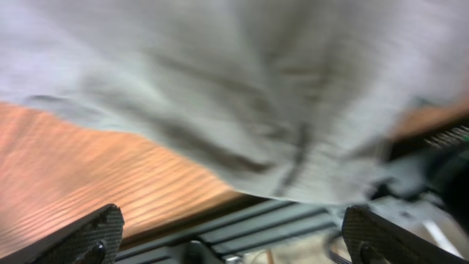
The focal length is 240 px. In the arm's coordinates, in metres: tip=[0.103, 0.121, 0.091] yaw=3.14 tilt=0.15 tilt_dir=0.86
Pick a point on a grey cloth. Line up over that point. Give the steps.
Grey cloth: pixel (266, 84)
Spot straight below the gripper: (246, 108)
Offset right in the picture ~ 0.014 m
Offset up in the picture ~ 0.019 m
Picture right, in the arm's axes = (cos(yaw), sin(yaw)) = (cos(3.14), sin(3.14)) = (-1.000, 0.002)
Picture up, in the arm's axes = (-sin(yaw), cos(yaw)) = (-0.002, -1.000)
Move = offset right * picture right + offset up * picture up = 0.014 * (-1.000, 0.002) + 0.019 * (-0.002, -1.000) = (-0.014, -0.019) m
Goal = tip + move = (0.103, 0.121) + (-0.014, -0.019) = (0.089, 0.102) m
Length of the move = sqrt((-0.014)**2 + (-0.019)**2) = 0.024 m
Lined up to begin with (within 0.02 m)? 0.024 >= 0.02, so no
